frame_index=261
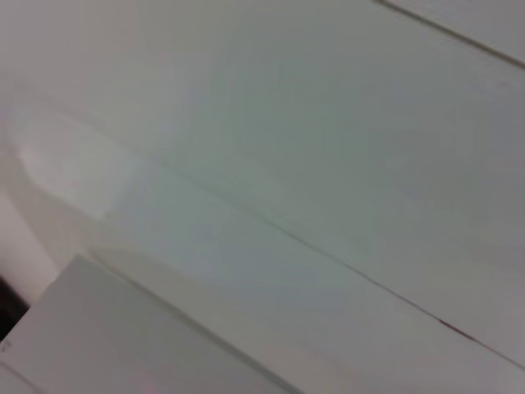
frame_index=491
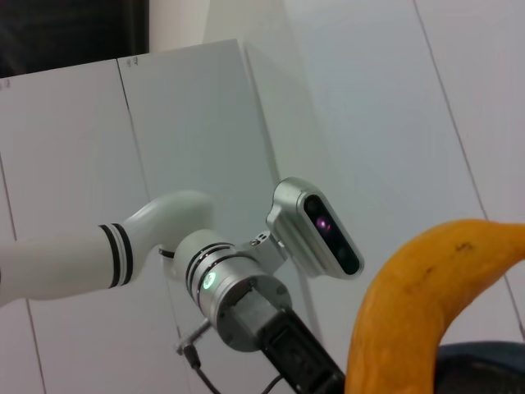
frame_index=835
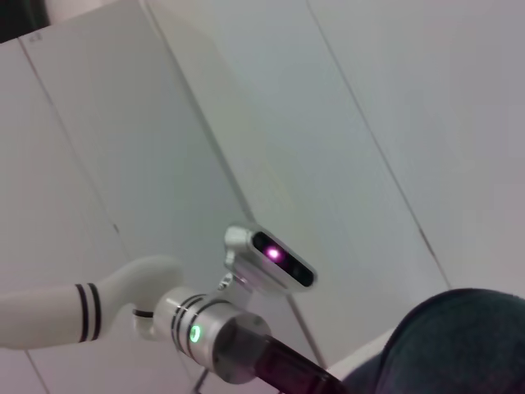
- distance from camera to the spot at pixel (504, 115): 543mm.
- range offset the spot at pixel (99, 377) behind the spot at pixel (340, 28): 784mm.
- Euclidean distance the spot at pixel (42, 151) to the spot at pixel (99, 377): 694mm.
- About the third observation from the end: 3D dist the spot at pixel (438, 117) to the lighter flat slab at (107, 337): 1302mm.
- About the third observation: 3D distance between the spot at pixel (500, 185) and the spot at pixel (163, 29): 1190mm.
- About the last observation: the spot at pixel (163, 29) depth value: 1501mm.
